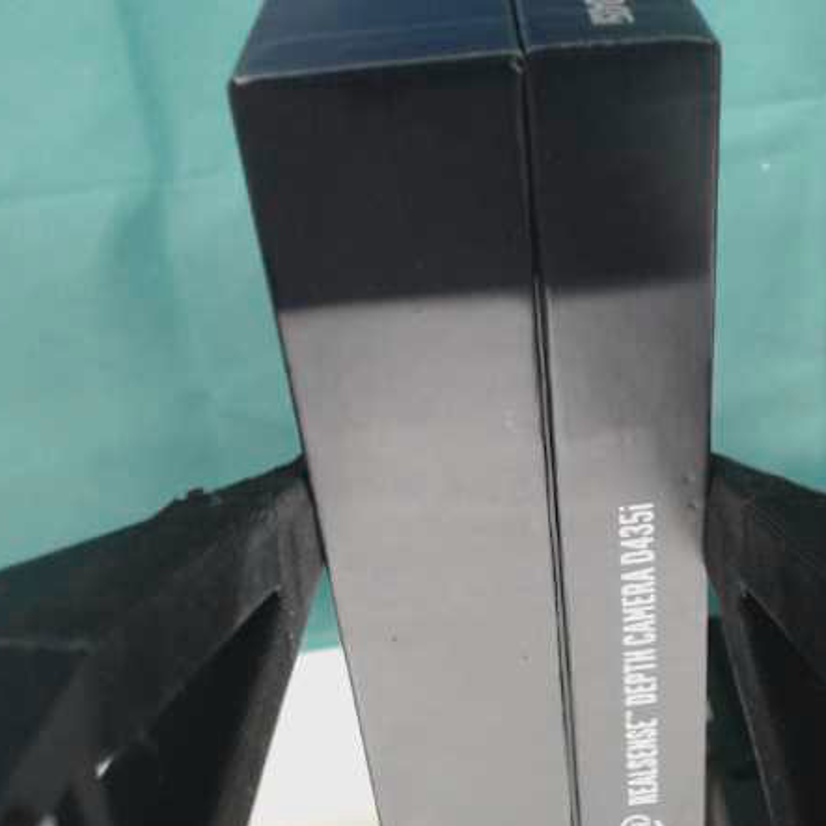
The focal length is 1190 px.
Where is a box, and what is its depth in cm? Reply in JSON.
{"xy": [480, 467], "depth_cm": 15.2}
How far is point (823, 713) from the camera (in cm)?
13.1
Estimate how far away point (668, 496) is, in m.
0.155
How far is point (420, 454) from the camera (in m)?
0.151
